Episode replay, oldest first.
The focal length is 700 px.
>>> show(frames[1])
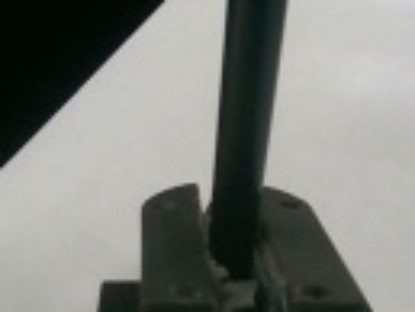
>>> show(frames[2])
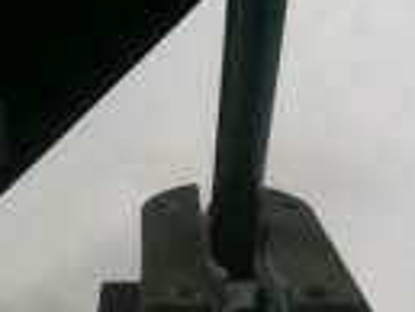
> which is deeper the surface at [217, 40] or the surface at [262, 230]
The surface at [217, 40].
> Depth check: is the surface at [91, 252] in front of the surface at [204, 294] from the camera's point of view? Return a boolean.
False
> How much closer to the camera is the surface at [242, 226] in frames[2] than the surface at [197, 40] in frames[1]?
31.0 cm.
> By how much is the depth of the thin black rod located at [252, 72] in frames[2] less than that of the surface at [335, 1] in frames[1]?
25.8 cm.
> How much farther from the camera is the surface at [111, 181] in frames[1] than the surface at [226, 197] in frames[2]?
25.7 cm.
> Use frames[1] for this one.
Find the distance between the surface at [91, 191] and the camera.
35.3 cm.
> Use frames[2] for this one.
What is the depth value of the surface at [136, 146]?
39.8 cm.
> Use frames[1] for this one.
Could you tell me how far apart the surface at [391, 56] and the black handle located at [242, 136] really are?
21.3 cm.
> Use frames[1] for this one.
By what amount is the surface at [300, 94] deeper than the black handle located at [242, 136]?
21.6 cm.
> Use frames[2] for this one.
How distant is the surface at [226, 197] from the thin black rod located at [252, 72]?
1.7 cm.
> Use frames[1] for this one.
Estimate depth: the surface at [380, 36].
30.1 cm.
